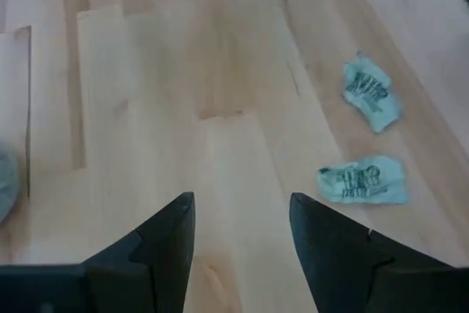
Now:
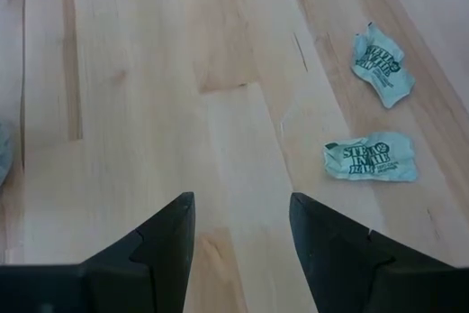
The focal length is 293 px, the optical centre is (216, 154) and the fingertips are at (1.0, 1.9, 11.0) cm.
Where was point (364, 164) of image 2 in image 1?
[356, 187]
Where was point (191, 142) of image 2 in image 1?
[191, 166]
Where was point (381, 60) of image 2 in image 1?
[369, 87]
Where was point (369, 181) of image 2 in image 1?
[361, 204]
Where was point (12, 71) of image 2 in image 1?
[18, 103]
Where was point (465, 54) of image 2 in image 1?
[450, 80]
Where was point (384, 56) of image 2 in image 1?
[373, 82]
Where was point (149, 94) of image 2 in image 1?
[150, 121]
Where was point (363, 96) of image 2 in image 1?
[353, 122]
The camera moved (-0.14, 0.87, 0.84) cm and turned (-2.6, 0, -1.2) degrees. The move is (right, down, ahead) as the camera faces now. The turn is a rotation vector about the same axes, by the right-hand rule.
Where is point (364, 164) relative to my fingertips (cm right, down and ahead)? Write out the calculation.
In image 1: (356, 187)
Lens distortion: small
Corrected for the turn = (356, 187) rotated by (2.6, 0, 1.2) degrees = (355, 177)
Shift in y = 177 − 164 = 13 px
Pixels from centre = 177 − 154 = 23 px
Depth = (focal length × move down − pixels from centre × move ahead) / shift = (293 × 0.87 − 23 × 0.84) / 13 = (254.91 − 19.32) / 13 = 235.59 / 13 = 18.1 cm
Right of the camera = (x − centre x) × depth / focal length = (364 − 216) × 18.1 / 293 = 9.1 cm
Down from the camera = (y − centre y) × depth / focal length = (164 − 154) × 18.1 / 293 = 0.6 cm
From the fingertips = (right, down, depth) − fingertips = (9.1, 0.6, 18.1) − (1.0, 1.9, 11.0) = (8.1, -1.3, 7.1) cm
Would closing now pinch that exact spot? no
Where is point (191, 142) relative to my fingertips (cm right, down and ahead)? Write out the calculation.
In image 1: (191, 166)
Lens distortion: small, but the point shifts too little to triangulate reliably
Estimated depth ≈ 19.6 cm
Right of the camera = (x − centre x) × depth / focal length = (191 − 216) × 19.6 / 293 = -1.7 cm
Down from the camera = (y − centre y) × depth / focal length = (142 − 154) × 19.6 / 293 = -0.8 cm
From the fingertips = (right, down, depth) − fingertips = (-1.7, -0.8, 19.6) − (1.0, 1.9, 11.0) = (-2.7, -2.7, 8.6) cm
Would closing now pinch that exact spot? no
